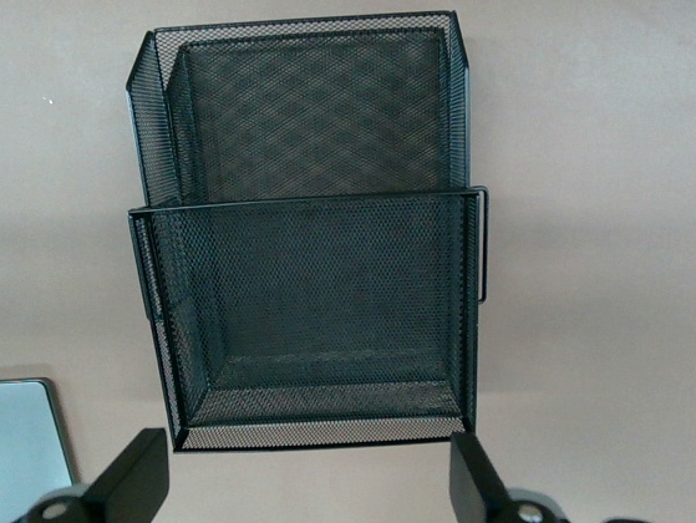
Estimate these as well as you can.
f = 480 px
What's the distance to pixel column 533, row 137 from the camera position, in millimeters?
About 470 mm.
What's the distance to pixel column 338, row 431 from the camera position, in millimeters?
About 401 mm.
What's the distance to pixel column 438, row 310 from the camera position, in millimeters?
About 508 mm.
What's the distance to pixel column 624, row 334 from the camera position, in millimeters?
About 520 mm.
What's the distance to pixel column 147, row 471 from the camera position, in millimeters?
About 134 mm.
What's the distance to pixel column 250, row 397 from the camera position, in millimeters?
About 448 mm.
